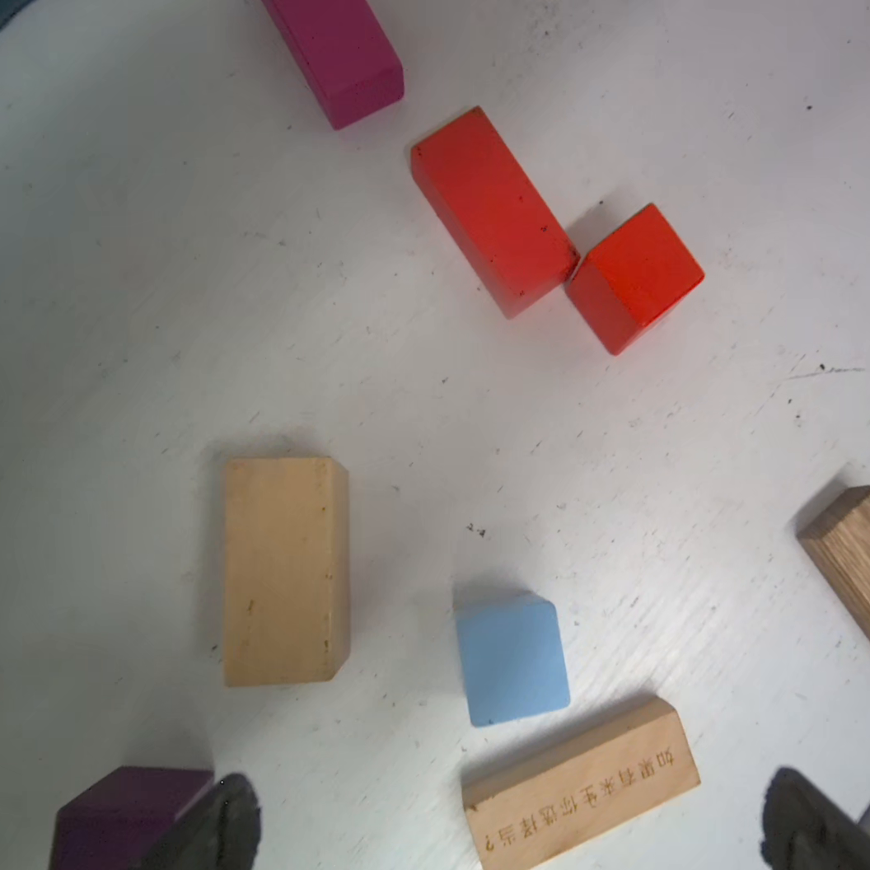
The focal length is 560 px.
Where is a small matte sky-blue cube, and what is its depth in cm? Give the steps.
Pixel: (509, 636)
Edges: (462, 668), (561, 650)
Size in pixels = √((561 − 462)² + (668 − 650)²) = 101 px
True size ≈ 3.0 cm
Distance from the camera = focal length × true size / size in pixels = 560 × 3.0 / 101 = 16.6 cm
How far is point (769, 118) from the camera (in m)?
0.220
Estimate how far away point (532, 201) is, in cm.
18.9
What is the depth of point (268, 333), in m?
0.188
